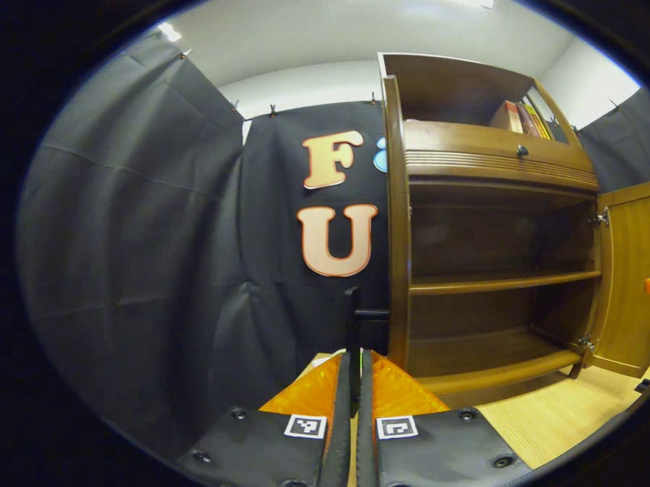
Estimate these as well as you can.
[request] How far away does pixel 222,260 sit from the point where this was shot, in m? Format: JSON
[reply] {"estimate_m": 0.848}
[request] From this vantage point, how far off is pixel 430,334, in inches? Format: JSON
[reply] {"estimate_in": 28.1}
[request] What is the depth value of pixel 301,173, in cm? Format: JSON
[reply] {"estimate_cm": 102.2}
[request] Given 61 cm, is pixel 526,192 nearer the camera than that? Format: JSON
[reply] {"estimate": true}
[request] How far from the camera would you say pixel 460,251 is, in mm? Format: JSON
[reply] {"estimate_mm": 666}
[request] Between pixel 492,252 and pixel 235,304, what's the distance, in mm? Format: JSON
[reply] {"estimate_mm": 987}
